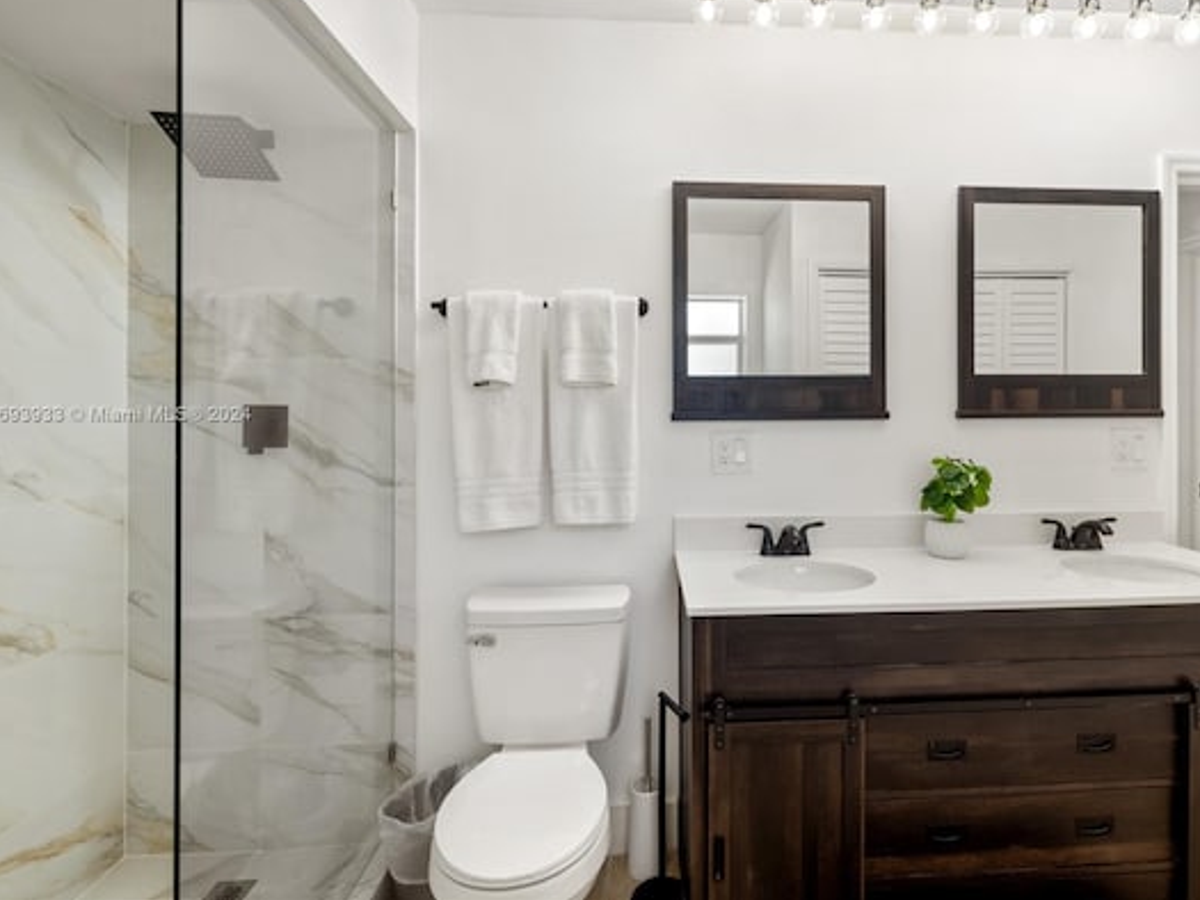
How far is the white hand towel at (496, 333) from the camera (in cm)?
182.3
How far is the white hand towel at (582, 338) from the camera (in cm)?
184.5
